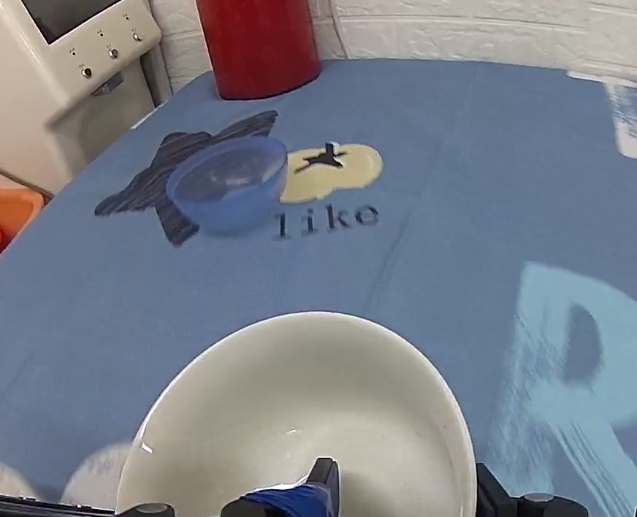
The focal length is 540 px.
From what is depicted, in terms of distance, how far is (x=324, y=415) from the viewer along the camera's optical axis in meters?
0.166

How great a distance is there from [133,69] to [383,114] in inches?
18.38

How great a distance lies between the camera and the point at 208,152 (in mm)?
474

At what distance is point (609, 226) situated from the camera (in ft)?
1.202

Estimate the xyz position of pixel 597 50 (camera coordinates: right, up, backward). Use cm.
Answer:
(32.3, 26.6, -56.5)

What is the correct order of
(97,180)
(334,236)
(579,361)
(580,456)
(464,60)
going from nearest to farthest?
1. (580,456)
2. (579,361)
3. (334,236)
4. (97,180)
5. (464,60)

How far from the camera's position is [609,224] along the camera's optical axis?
368mm

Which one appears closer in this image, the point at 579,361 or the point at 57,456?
the point at 579,361

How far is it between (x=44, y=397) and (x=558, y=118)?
0.520m

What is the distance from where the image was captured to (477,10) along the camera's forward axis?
60.2cm

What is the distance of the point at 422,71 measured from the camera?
0.635 meters

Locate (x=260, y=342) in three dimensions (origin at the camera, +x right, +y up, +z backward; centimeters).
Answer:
(-1.8, -2.5, -16.3)

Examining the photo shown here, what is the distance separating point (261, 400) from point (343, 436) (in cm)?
2.8

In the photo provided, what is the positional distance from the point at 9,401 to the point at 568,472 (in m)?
0.377

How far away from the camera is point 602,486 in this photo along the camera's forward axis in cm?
22.3

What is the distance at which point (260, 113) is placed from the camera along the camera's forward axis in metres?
0.619

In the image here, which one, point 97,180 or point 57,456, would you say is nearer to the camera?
point 57,456
